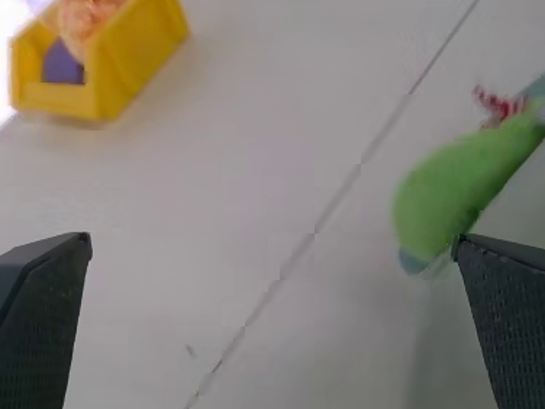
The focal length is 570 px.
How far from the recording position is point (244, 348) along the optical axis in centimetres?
32.2

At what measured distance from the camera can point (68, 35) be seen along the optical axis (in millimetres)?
512

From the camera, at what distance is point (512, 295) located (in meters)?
0.088

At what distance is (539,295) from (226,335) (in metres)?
0.266

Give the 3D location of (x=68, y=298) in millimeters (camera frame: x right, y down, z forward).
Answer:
(-33, 15, 90)

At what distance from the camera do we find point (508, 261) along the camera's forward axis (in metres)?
0.090

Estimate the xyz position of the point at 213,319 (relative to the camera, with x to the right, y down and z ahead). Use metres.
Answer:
(-0.035, 0.069, 0.342)

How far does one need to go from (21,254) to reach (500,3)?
488mm

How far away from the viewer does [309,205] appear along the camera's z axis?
38.5cm

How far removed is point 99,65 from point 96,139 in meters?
0.067

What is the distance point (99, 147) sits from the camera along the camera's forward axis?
19.97 inches

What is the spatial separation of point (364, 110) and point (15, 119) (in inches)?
14.64

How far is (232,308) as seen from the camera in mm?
345

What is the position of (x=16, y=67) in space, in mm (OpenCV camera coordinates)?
(-248, -134, 540)

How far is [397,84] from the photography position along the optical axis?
44.8 cm

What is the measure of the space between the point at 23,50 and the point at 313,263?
1.238 feet

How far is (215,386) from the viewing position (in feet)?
1.021
